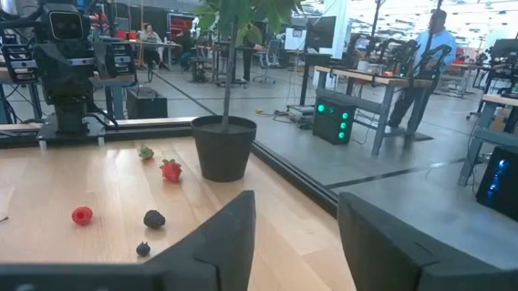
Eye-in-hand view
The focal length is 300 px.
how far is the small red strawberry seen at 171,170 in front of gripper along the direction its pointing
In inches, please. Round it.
About 15 in.
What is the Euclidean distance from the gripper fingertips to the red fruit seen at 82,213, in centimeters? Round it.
My estimate: 37 cm.
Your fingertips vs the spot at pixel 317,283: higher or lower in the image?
In the image, the fingertips appear higher than the spot at pixel 317,283.
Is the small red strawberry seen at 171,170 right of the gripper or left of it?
The answer is left.
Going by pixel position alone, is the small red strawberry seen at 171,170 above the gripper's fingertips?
Yep.
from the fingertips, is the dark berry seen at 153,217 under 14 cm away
nope
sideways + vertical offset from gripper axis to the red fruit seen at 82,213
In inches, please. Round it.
In the gripper's frame, pointing the fingers straight at the red fruit seen at 82,213 calls for a shift of 10 in left and 5 in down.
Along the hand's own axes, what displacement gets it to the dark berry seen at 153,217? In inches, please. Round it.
The gripper should go 6 in left, 6 in down and 9 in forward.
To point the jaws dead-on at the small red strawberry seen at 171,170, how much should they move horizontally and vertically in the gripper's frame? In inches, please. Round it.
You'd move 7 in left and 5 in down.
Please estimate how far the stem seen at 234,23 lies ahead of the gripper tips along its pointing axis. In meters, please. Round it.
0.41 m forward.
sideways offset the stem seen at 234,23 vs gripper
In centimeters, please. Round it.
About 6 cm left, I think.
